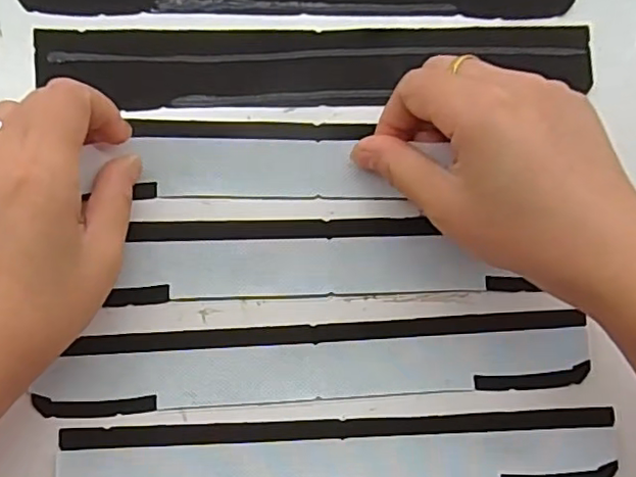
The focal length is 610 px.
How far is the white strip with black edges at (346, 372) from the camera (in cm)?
29.2
